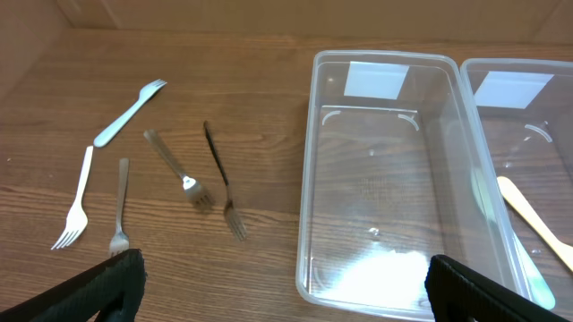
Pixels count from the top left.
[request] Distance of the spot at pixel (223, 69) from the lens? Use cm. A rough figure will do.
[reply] 53 cm
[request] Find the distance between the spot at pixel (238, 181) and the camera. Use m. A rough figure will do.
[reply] 0.40 m
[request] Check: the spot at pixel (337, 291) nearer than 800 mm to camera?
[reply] yes
